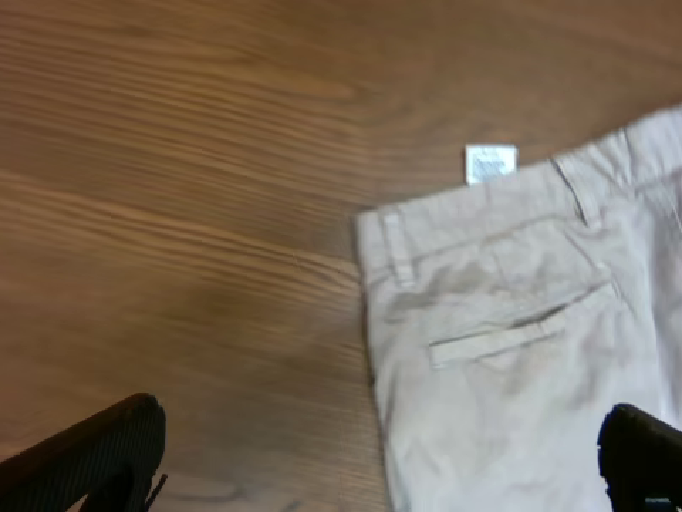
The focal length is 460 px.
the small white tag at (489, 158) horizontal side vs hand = right
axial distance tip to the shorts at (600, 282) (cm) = 22.5
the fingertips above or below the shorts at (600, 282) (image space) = below
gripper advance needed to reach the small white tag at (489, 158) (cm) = 26.4
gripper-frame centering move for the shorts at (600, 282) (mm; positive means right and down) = (158, 93)
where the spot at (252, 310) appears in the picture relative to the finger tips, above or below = above
